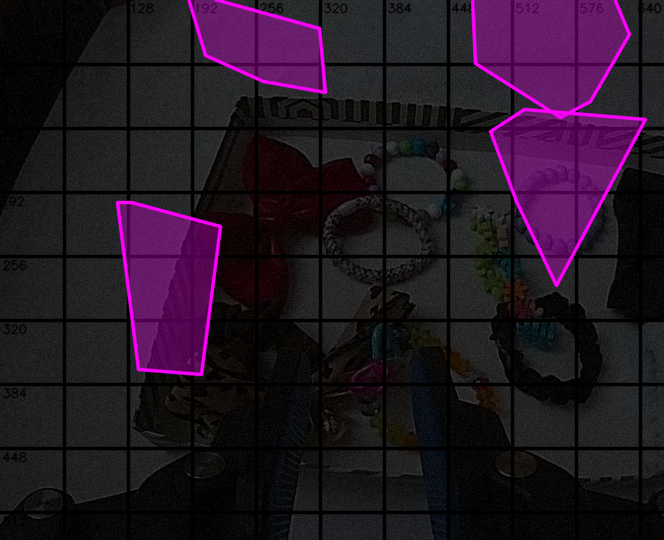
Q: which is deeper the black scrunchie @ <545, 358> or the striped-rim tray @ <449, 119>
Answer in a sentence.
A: The striped-rim tray is more distant.
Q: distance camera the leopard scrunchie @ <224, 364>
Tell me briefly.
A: Close to 21.7 centimetres.
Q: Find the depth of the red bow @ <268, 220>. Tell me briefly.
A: Somewhere near 30.3 centimetres.
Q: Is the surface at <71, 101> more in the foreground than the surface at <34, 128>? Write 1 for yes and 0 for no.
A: 1
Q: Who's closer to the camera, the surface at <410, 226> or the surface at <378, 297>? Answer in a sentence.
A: That would be the surface at <378, 297>.
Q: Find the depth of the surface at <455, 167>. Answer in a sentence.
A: I'd say 33.8 centimetres.
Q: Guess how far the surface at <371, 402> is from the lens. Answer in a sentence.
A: The camera is 24.6 centimetres from the surface at <371, 402>.
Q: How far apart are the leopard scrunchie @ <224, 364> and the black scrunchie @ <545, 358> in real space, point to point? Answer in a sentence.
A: That's roughly 17.1 centimetres.
